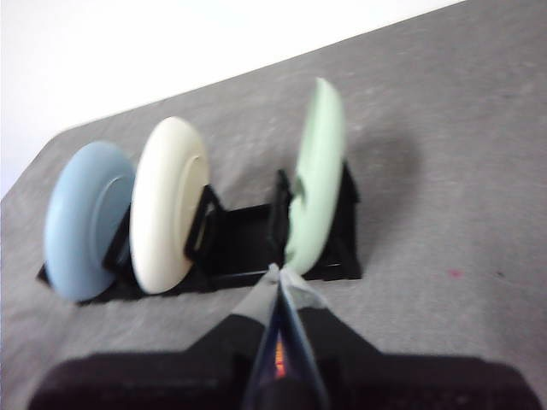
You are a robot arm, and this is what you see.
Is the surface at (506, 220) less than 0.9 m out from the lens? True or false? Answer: true
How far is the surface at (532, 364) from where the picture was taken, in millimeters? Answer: 292
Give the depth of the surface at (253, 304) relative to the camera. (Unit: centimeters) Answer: 10.0
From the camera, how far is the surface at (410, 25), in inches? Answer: 26.0
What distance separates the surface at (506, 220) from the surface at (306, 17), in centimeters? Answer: 50.8
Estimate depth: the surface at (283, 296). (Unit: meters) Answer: 0.110
